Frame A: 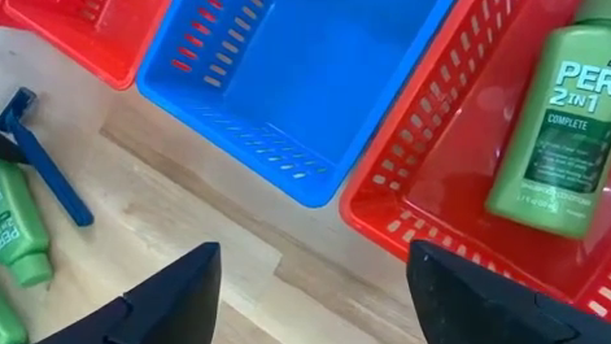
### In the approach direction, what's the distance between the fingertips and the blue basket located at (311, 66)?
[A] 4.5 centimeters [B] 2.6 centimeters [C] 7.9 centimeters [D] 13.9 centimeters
D

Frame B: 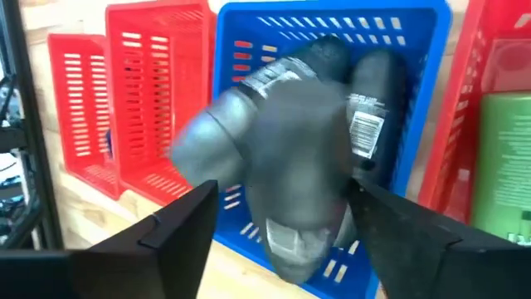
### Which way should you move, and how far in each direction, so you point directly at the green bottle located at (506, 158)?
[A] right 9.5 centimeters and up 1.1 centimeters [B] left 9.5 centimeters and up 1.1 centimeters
A

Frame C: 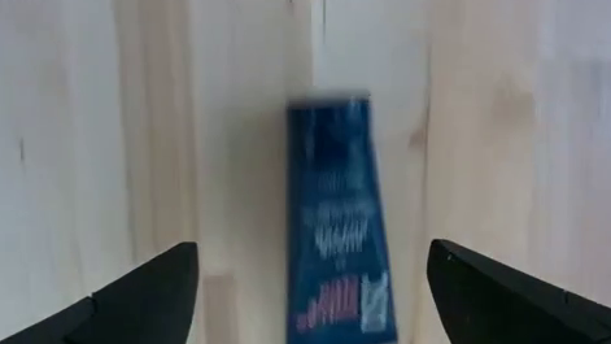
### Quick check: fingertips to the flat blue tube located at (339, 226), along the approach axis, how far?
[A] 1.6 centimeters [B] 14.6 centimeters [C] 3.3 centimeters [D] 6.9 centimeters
C

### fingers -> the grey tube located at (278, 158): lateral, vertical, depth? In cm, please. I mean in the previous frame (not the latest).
Left 0.5 centimeters, up 1.9 centimeters and back 0.7 centimeters

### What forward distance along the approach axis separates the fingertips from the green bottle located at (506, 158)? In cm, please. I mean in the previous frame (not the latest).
1.2 centimeters

